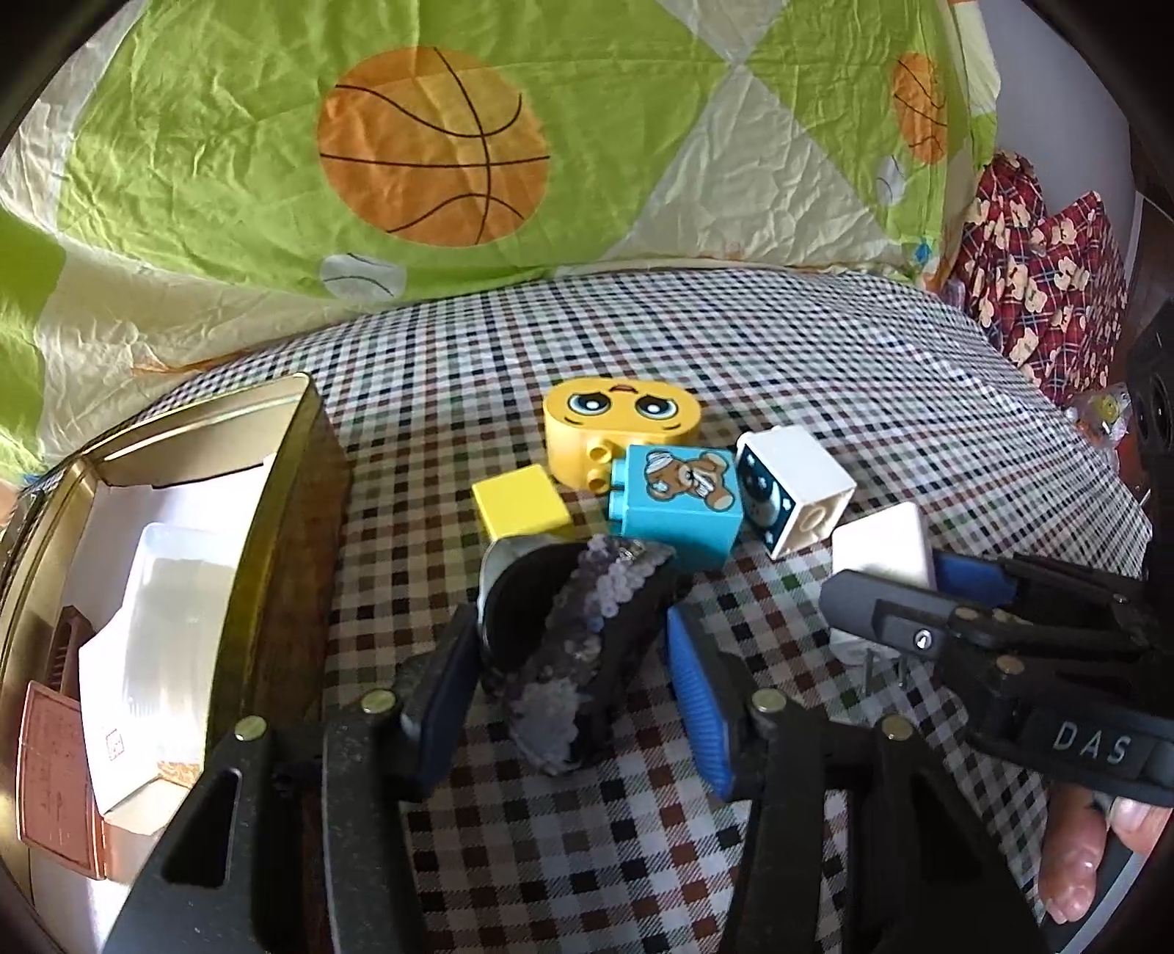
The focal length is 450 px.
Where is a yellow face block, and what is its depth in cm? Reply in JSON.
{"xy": [621, 425], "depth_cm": 16.3}
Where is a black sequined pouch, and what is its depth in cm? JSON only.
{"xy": [573, 646], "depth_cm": 10.9}
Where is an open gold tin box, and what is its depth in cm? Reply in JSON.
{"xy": [279, 470], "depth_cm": 12.2}
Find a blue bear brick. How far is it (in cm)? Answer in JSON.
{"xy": [678, 503], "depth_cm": 13.6}
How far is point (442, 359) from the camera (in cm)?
25.8
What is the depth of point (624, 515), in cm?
13.8
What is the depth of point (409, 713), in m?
0.073
